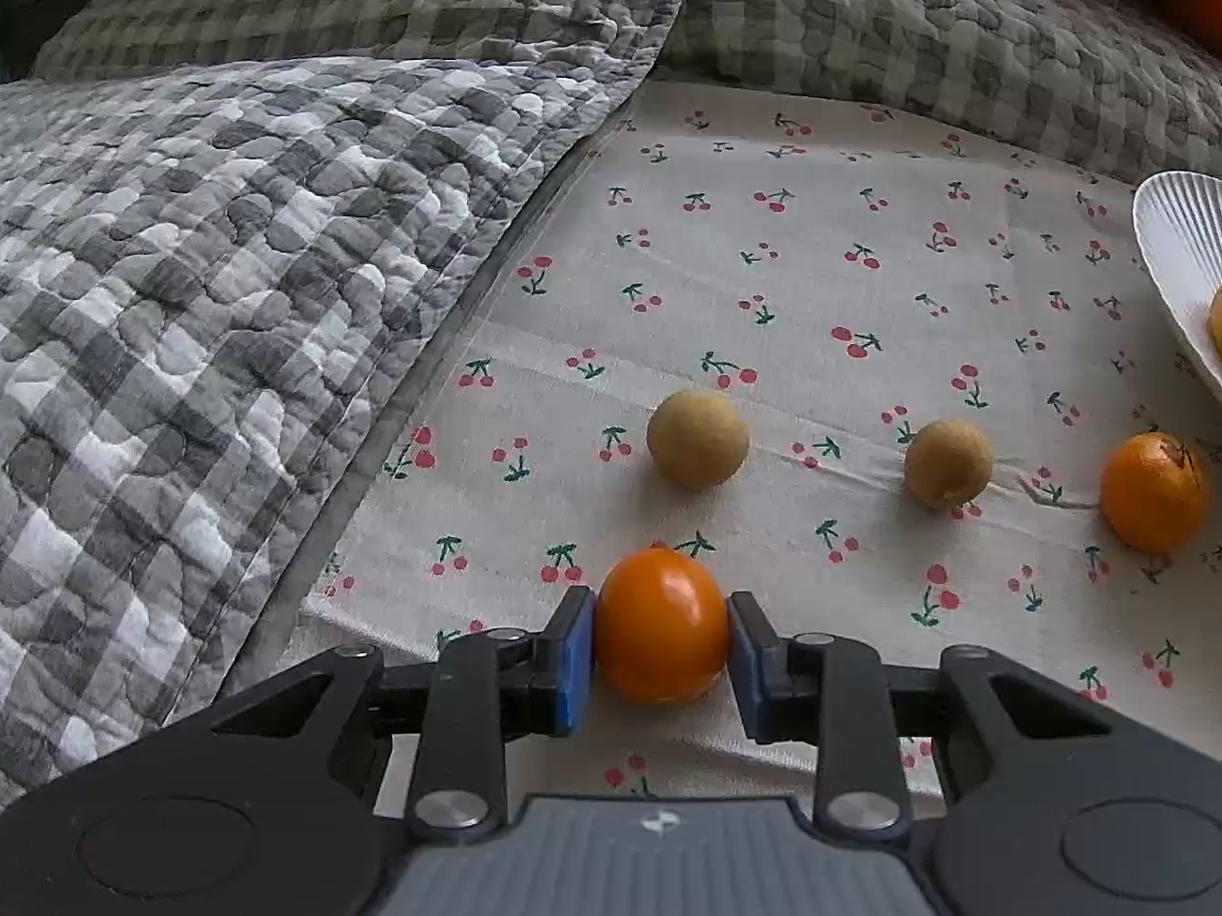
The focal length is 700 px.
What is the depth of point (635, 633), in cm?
14.0
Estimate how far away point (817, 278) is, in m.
0.245
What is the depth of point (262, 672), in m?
0.154
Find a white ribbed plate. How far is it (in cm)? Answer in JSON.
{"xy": [1203, 229], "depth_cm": 24.4}
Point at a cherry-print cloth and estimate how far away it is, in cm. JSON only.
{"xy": [865, 271], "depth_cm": 24.9}
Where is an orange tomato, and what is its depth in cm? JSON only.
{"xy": [661, 614], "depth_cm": 14.0}
